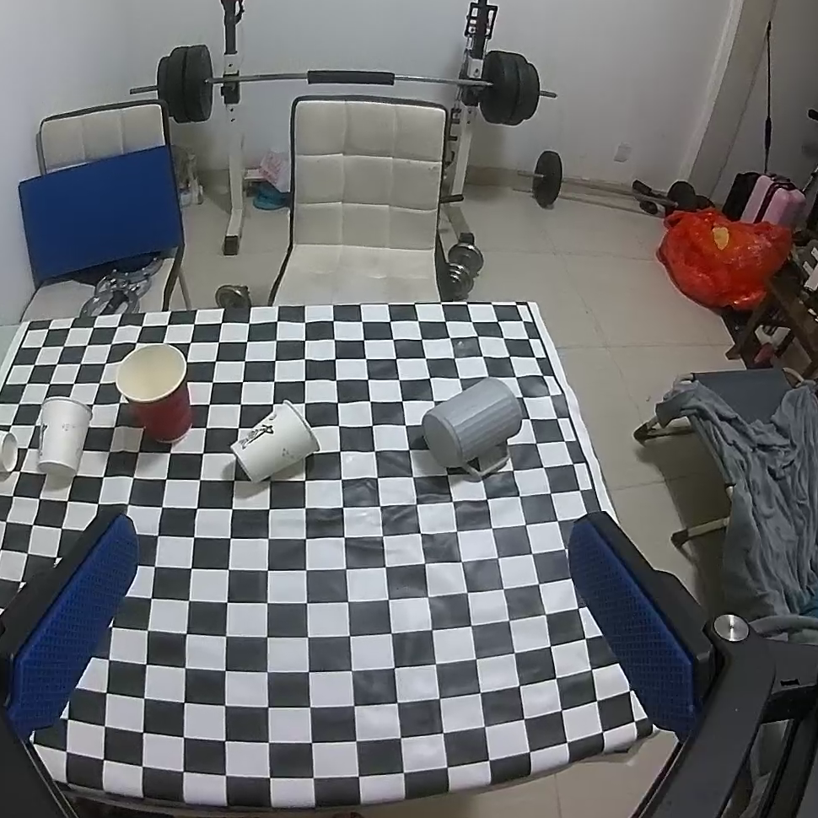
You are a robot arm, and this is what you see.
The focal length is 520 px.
Someone behind the camera is looking at the red paper cup at x=158, y=391. Which way should they turn their head to see the grey ribbed mug, right or left? Return JSON.
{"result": "right"}
Pulling the white paper cup at x=63, y=436 to centre it in the picture: is the leading edge its left or right side? Return JSON.
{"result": "right"}
Printed on a clear overhead transparency and flipped over, which side of the red paper cup at x=158, y=391 would the grey ribbed mug show up on, right or left? Return JSON.
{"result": "left"}
